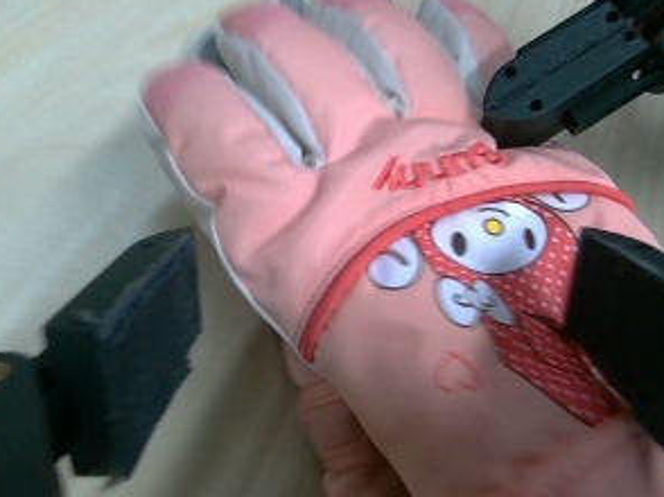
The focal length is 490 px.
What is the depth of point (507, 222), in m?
0.106
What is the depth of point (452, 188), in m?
0.106
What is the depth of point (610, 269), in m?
0.079
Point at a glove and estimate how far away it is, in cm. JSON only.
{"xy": [391, 231], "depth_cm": 10.0}
